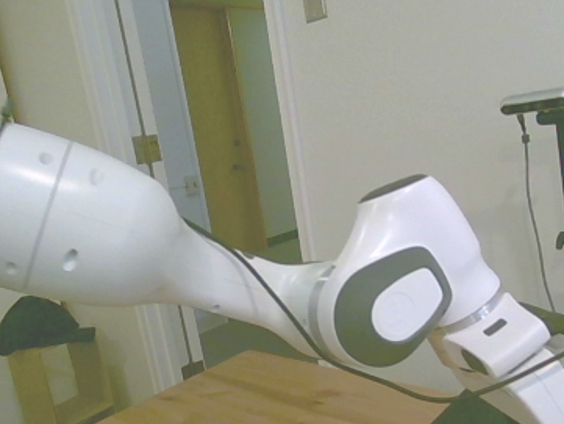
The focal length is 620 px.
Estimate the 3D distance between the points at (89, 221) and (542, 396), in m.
0.37
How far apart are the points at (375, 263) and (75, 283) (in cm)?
22.3
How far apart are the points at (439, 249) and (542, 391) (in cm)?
14.5
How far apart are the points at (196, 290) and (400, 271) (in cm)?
17.8
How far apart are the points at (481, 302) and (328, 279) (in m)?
0.14
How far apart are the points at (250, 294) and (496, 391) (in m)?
0.25
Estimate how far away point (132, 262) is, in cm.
41.0
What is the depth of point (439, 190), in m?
0.53
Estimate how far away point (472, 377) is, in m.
0.64
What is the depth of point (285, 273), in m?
0.59
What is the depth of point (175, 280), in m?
0.49
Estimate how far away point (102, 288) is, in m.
0.41
